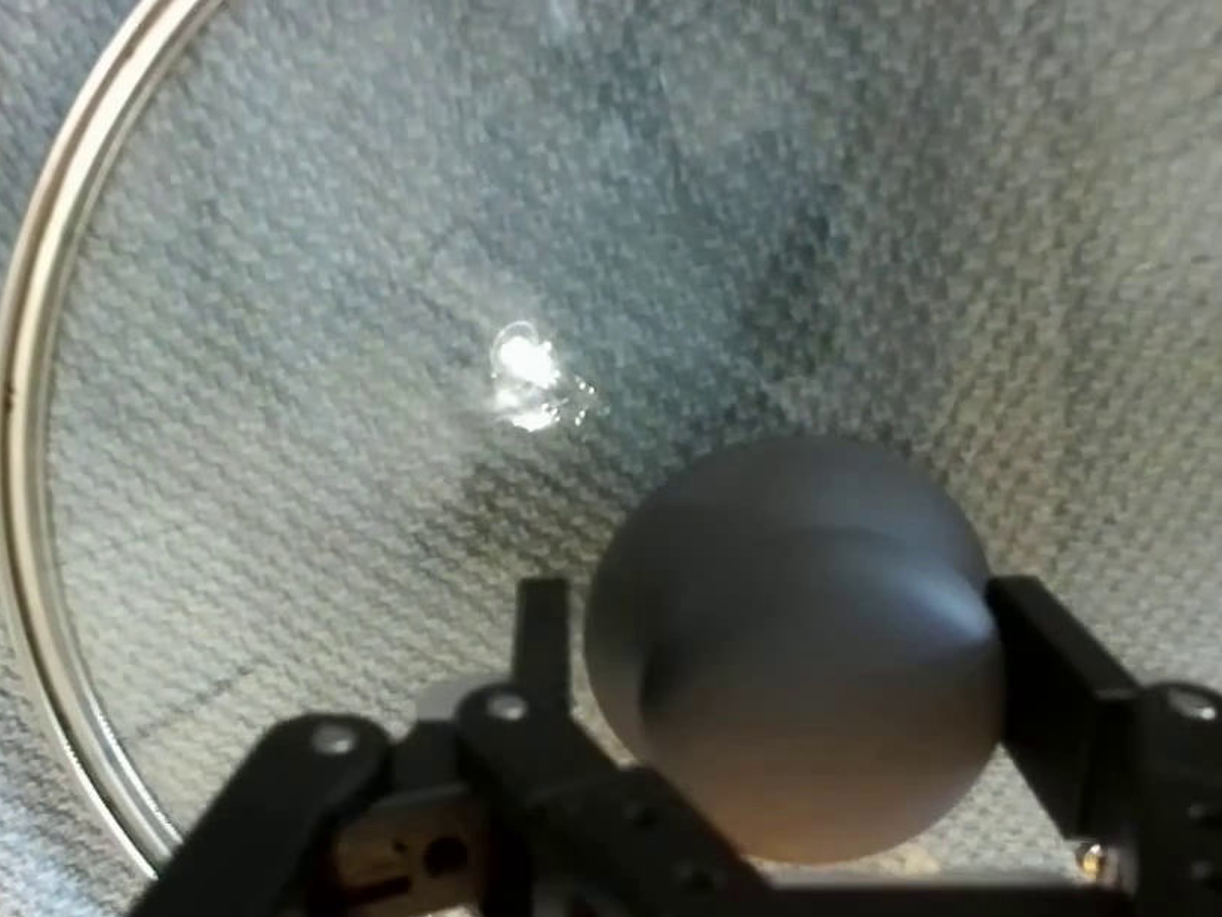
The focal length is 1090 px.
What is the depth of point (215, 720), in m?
0.21
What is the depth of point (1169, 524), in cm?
19.6
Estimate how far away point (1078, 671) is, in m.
0.13
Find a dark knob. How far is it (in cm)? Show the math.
Pixel: (797, 668)
Opposite edges: (761, 441), (824, 863)
Size in the image = √((824 − 761)² + (863 − 441)²) = 427 px
Real size ≈ 6.0 cm
Distance from the camera = focal length × real size / size in the image = 1090 × 6.0 / 427 = 15.3 cm
